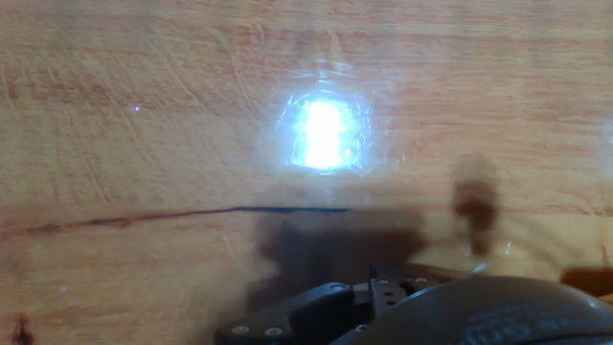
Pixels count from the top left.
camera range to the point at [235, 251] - 25 centimetres
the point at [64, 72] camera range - 25 centimetres
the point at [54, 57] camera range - 25 centimetres
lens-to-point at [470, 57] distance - 25 centimetres
